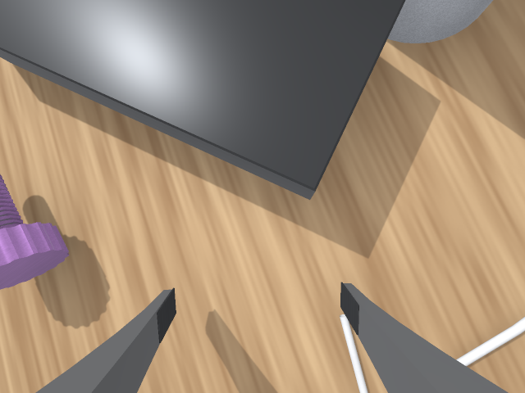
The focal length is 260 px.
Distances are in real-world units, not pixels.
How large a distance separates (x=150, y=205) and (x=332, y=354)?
11.8 centimetres

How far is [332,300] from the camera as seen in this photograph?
12.2 centimetres

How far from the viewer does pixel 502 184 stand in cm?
11.7

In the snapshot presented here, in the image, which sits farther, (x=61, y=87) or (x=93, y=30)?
(x=61, y=87)

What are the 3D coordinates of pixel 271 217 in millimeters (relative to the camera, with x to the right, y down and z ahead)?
(5, 11, 130)

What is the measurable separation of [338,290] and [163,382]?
0.10 meters

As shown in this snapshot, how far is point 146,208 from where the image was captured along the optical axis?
0.14 metres

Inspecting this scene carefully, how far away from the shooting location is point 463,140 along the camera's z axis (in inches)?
4.78

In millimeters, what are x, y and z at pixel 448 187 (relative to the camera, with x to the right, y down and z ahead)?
(88, -4, 120)

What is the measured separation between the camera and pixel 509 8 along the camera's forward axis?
125 mm

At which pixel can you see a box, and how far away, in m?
(214, 70), 0.100 m

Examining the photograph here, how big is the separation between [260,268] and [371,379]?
0.230 ft

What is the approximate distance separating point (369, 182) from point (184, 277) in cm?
10.6

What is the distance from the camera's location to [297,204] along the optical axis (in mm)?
129

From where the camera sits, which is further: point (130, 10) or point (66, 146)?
point (66, 146)

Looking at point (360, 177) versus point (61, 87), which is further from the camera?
point (61, 87)

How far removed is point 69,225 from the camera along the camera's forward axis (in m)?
0.14

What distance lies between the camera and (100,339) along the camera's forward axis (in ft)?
0.44
